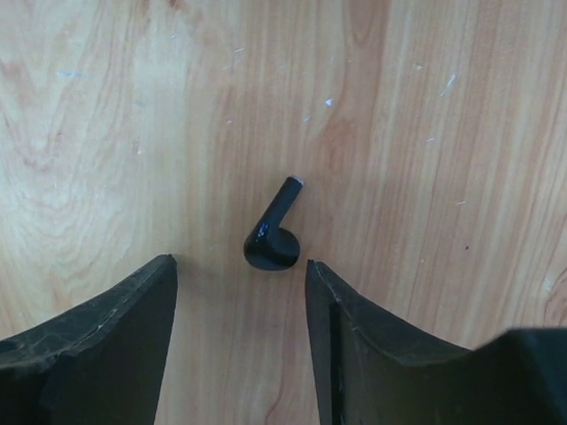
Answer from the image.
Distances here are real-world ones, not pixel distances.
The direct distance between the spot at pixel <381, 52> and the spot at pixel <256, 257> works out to 7.8 centimetres.
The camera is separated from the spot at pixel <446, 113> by 14.9 centimetres.
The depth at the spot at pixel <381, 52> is 14.1 centimetres.
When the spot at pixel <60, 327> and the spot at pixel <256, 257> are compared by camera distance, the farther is the spot at pixel <256, 257>.
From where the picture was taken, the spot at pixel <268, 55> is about 13.6 centimetres away.
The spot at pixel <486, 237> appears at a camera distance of 16.3 centimetres.
